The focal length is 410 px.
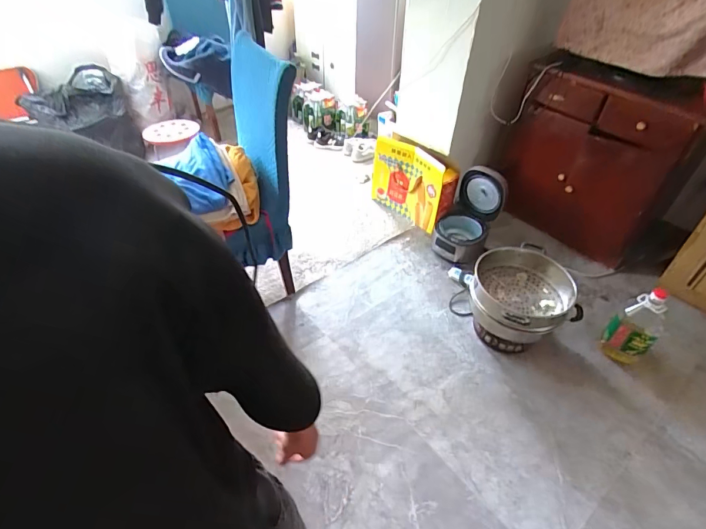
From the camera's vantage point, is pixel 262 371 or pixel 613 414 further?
pixel 613 414

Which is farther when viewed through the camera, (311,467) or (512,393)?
(512,393)

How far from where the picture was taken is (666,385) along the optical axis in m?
1.562

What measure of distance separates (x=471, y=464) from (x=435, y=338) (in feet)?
1.658

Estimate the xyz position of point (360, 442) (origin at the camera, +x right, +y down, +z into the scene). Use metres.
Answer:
(0.025, 0.611, 1.404)

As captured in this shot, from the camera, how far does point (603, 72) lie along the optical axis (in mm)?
1743

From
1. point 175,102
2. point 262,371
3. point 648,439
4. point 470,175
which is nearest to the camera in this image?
point 262,371

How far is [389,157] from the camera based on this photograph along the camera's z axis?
2.114 meters

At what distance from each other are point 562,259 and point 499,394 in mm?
885

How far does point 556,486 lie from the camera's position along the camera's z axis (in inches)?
51.56

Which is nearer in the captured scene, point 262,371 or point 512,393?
point 262,371

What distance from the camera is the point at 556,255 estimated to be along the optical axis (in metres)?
2.053

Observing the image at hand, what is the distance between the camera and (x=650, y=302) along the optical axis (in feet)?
4.811

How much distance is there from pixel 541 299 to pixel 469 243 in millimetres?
485

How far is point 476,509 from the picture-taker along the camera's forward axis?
49.56 inches

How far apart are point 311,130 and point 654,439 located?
2.426 meters

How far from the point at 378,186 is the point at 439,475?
146.3 centimetres

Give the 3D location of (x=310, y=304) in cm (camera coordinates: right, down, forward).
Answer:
(-18.2, 17.0, 174.8)

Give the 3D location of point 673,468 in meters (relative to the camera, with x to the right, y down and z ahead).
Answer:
(1.056, 0.672, 1.348)

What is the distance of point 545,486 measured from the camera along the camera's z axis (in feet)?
4.306

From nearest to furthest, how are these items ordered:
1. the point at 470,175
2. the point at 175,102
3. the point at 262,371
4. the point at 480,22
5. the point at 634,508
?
the point at 262,371 < the point at 634,508 < the point at 480,22 < the point at 470,175 < the point at 175,102

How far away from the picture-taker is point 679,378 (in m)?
1.590

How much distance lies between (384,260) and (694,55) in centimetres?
141.1
